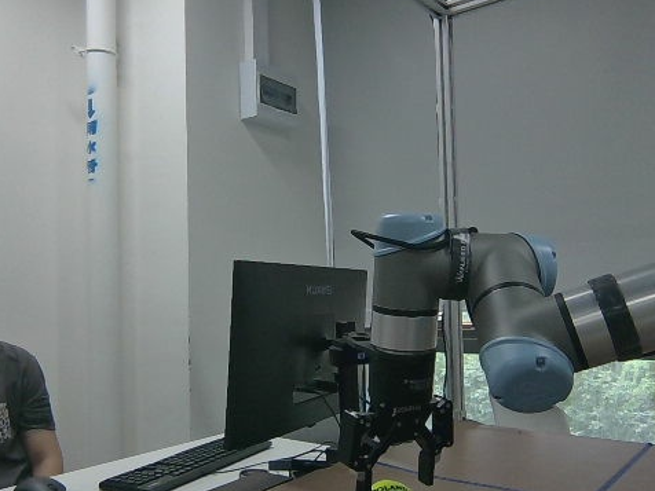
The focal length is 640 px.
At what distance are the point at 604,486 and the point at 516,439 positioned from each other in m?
0.291

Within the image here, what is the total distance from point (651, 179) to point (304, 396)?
1781 millimetres

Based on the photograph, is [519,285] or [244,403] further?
[244,403]

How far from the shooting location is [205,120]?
8.480 ft

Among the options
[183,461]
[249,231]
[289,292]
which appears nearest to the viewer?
[289,292]

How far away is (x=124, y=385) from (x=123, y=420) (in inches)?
5.63

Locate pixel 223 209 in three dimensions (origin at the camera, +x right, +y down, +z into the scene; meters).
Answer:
(-0.426, -0.146, 2.626)

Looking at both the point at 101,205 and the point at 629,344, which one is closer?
the point at 629,344

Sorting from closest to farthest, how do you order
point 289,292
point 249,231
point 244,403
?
1. point 244,403
2. point 289,292
3. point 249,231

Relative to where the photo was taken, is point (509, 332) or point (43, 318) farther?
point (43, 318)

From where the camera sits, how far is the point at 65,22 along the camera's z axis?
111.20 inches

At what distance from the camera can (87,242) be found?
8.563 ft

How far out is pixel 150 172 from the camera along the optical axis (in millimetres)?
2594

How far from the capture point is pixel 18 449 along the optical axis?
5.148ft

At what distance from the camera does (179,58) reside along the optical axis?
253.7 cm

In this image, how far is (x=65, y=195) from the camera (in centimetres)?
276.0

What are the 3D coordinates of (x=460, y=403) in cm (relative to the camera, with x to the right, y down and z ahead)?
(28.8, 34.3, 137.2)

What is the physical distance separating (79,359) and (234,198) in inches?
36.68

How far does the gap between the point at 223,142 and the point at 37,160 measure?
30.82 inches

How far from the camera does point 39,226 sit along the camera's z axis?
8.733 ft

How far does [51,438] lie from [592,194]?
207.4 cm

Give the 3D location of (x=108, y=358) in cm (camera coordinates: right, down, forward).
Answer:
(-89.0, 45.8, 256.7)

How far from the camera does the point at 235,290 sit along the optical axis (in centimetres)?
104.8
